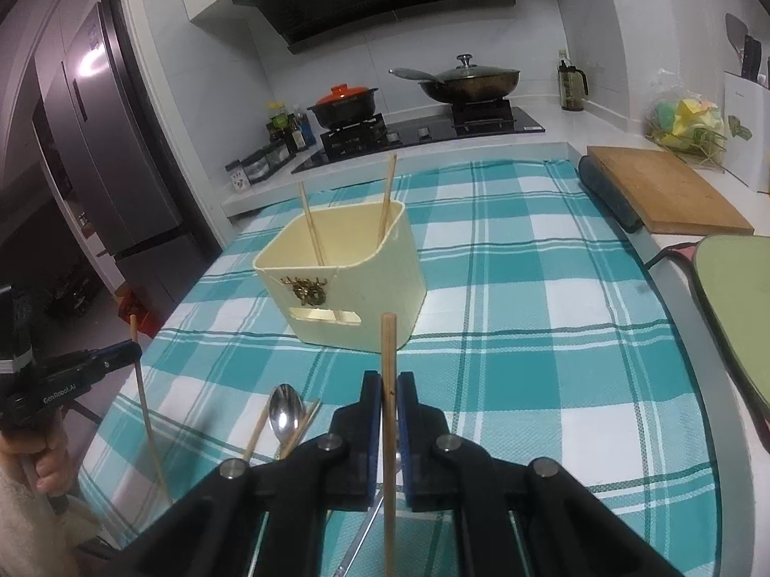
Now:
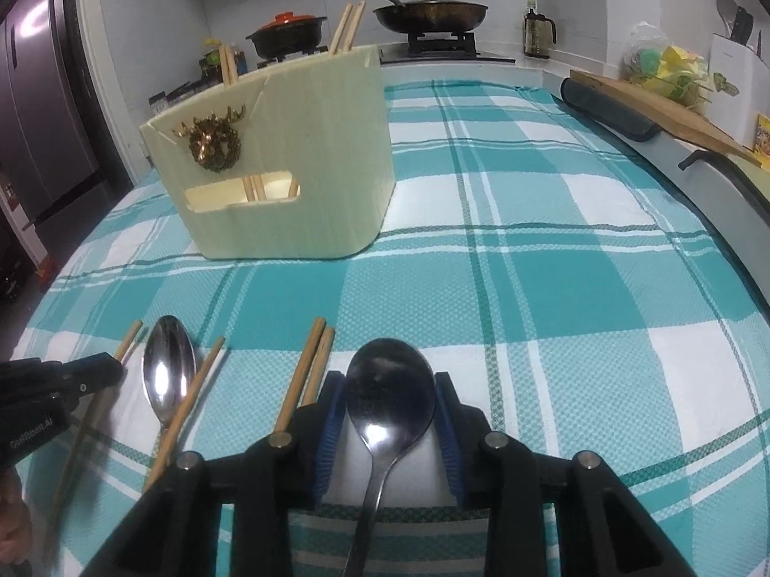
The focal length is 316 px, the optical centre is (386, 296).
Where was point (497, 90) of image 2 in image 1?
[527, 168]
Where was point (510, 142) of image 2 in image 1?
[518, 243]
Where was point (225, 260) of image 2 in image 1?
[315, 345]
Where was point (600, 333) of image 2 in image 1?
[524, 410]
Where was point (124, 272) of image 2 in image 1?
[236, 339]
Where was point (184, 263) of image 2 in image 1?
[285, 342]
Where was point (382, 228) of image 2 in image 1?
[413, 332]
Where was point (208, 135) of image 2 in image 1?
[305, 290]
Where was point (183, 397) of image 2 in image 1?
[295, 428]
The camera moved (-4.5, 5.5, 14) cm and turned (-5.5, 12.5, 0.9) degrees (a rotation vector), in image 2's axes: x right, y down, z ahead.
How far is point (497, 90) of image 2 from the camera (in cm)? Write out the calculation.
In image 1: (527, 168)
Lens distortion: too large to triangulate
Estimated depth ≈ 49.3 cm
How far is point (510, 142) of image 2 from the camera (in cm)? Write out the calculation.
In image 1: (518, 243)
Lens distortion: too large to triangulate
Estimated depth ≈ 30.4 cm
